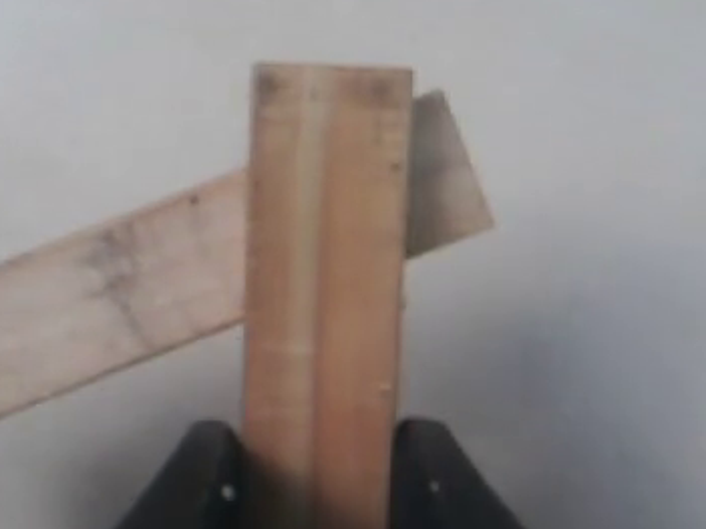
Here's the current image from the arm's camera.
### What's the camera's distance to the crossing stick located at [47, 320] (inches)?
4.1

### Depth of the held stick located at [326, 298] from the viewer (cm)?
9.8

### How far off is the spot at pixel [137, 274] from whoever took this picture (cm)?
10.4

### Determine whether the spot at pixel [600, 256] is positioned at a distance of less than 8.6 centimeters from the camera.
no

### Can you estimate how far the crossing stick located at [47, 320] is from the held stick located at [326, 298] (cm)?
3.0

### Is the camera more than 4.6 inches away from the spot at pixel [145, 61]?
yes

